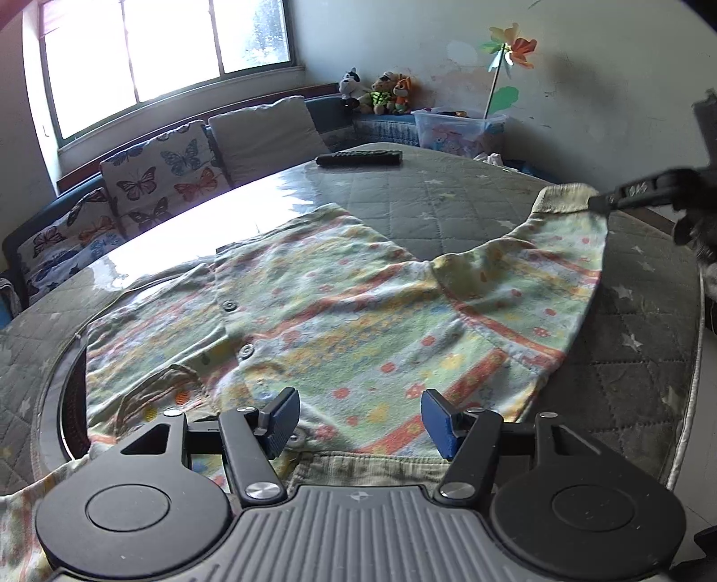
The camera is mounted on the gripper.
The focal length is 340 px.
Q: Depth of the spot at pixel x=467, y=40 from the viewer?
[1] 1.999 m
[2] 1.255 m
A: [2]
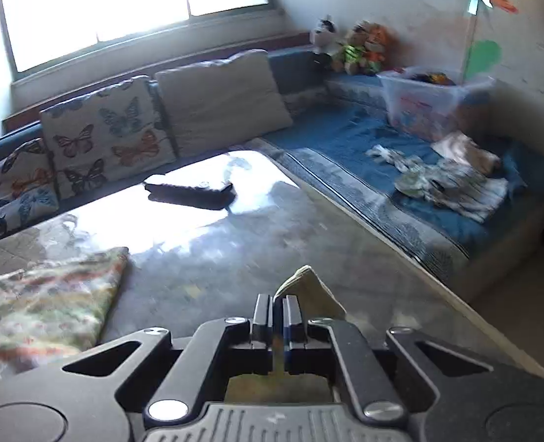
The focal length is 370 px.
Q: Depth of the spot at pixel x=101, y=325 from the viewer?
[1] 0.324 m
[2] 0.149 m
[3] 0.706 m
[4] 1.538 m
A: [1]
